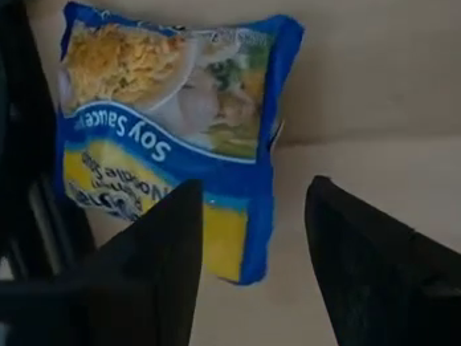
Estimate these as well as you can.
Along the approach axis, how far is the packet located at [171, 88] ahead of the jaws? 82mm
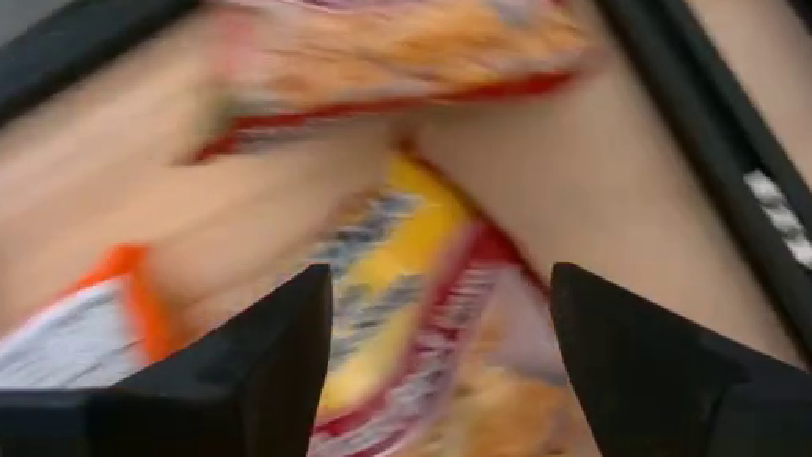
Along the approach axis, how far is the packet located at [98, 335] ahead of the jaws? 79mm
